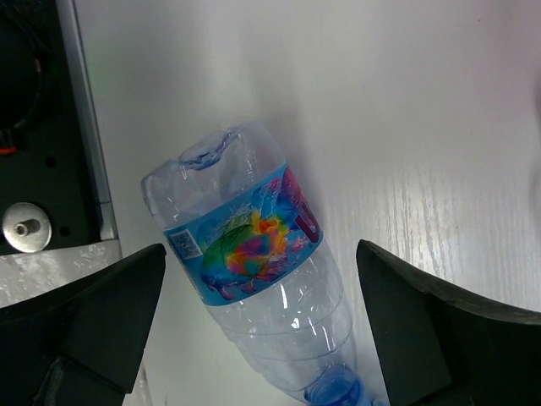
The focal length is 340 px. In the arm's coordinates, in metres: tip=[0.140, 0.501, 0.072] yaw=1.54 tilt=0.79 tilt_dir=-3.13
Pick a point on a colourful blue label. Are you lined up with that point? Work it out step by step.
Colourful blue label: at (254, 254)
Where the gripper would land if it went straight down: (260, 248)
Error right in the image ≈ 0.000 m
Error up in the image ≈ 0.002 m
Image right, in the arm's axes = (cos(yaw), sin(yaw)) = (cos(1.54), sin(1.54)) = (0.031, 1.000)
Image up, in the arm's axes = (-sin(yaw), cos(yaw)) = (-1.000, 0.031)
Move = error right · image right + error up · image up = 0.000 · (0.031, 1.000) + 0.002 · (-1.000, 0.031) = (-0.002, 0.000) m
Target = tip + move = (0.140, 0.501) + (-0.002, 0.000) = (0.138, 0.501) m
Distance to move = √((-0.002)² + 0.000²) = 0.002 m
Lined up (within 0.02 m)? 0.002 < 0.02, so yes
